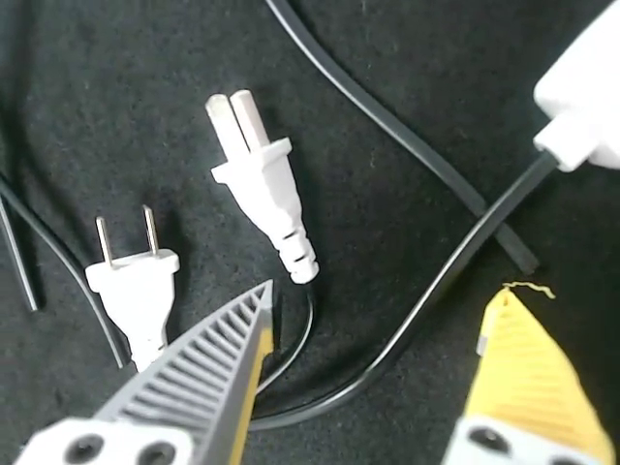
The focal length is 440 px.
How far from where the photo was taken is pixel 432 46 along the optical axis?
116 millimetres

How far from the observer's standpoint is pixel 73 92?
13.3cm

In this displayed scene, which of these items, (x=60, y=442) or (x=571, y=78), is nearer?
(x=60, y=442)

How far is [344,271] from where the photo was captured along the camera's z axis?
5.04 inches

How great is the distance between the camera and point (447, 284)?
119mm

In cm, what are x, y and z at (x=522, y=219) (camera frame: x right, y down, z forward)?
(6.0, -0.2, 11.9)

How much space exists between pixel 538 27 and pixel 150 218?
0.375ft

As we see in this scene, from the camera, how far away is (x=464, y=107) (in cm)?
11.7

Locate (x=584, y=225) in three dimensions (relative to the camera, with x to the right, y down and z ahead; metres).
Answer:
(0.075, 0.000, 0.117)

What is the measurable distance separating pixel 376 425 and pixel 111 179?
109 mm

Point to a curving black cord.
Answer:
(435, 282)

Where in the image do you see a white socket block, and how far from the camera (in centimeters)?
(587, 96), 9.7 centimeters

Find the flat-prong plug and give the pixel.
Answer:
(263, 188)

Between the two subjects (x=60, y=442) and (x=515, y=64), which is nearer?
(x=60, y=442)

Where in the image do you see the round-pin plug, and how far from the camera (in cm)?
(136, 286), 12.4 cm

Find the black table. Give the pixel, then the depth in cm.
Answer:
[407,58], 11.8 cm

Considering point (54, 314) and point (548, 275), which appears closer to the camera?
point (548, 275)

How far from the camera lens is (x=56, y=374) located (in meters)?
0.147

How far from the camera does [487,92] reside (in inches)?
4.57

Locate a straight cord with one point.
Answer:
(407, 137)

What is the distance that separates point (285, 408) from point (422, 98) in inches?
3.94

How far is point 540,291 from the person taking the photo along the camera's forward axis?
12.1 cm

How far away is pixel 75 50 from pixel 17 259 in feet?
0.222
